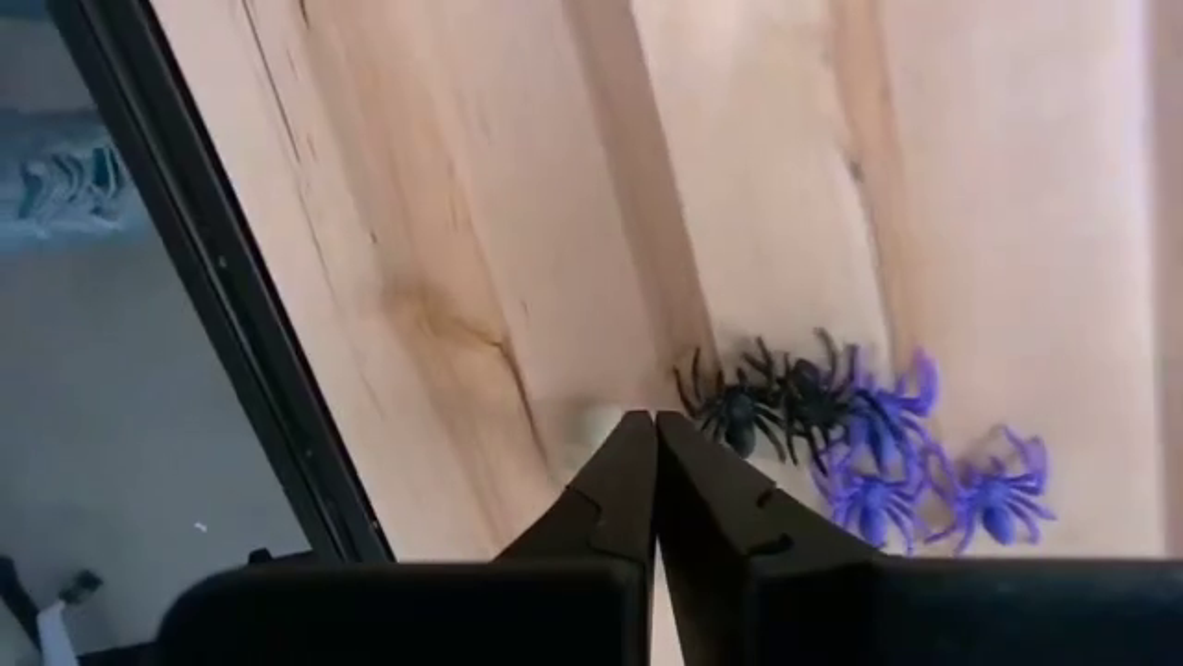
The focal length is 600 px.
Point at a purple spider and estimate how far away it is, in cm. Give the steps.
Position in the image: (987, 496)
Opposite edges: (941, 497), (1045, 481)
Size in the image = sqrt((1045 - 941)^2 + (497 - 481)^2) = 105 px
Real size ≈ 2.2 cm
Distance = focal length * real size / size in the image = 600 * 2.2 / 105 = 12.6 cm
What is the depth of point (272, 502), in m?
1.07
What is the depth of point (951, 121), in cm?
11.3
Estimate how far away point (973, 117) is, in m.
0.11
